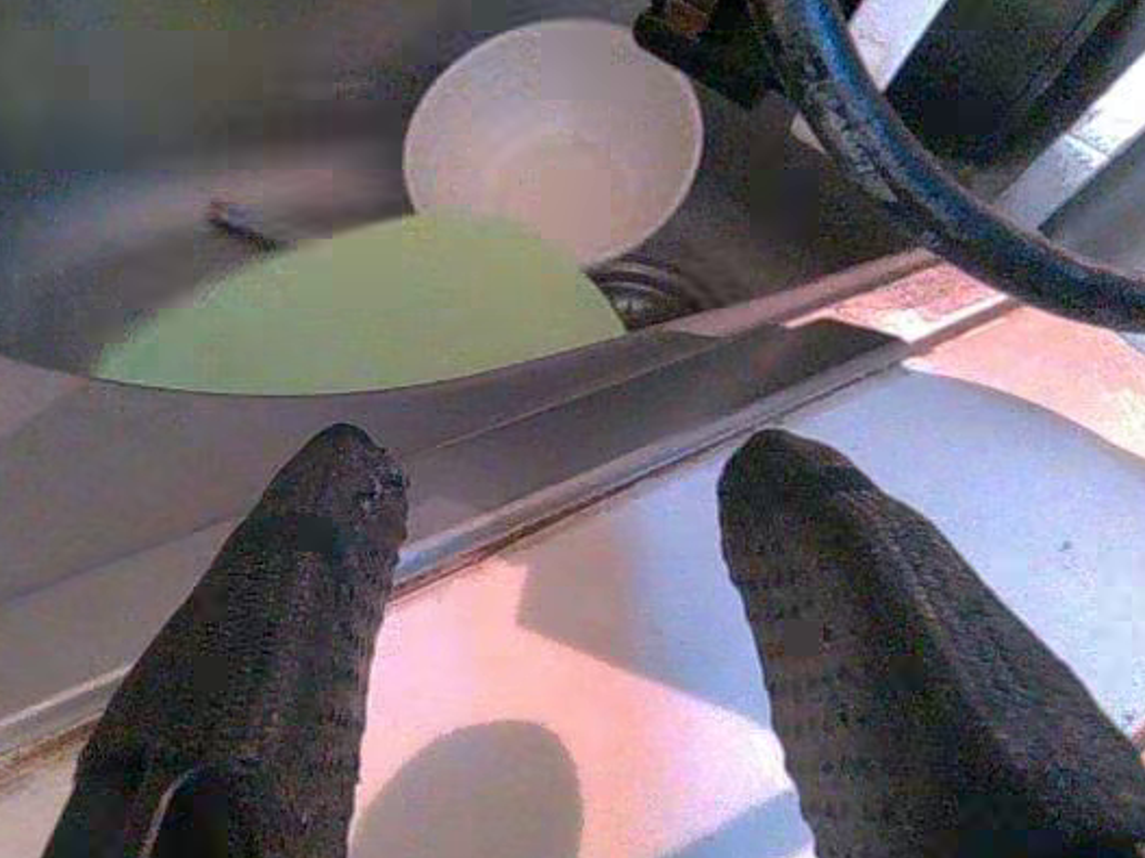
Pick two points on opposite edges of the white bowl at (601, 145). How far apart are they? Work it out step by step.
Real span: about 15.2 cm
Endpoints: (431, 88), (693, 176)
Span in pixels = sqrt((693 - 431)^2 + (176 - 88)^2) = 276 px
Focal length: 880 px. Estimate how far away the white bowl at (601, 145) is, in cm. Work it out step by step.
Distance = focal length * real span / span in pixels = 880 * 15.2 / 276 = 48.5 cm
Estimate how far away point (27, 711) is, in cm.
11.1
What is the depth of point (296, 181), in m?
0.509
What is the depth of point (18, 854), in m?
0.105
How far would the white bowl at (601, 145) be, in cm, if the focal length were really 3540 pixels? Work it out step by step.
Distance = focal length * real span / span in pixels = 3540 * 15.2 / 276 = 195.0 cm
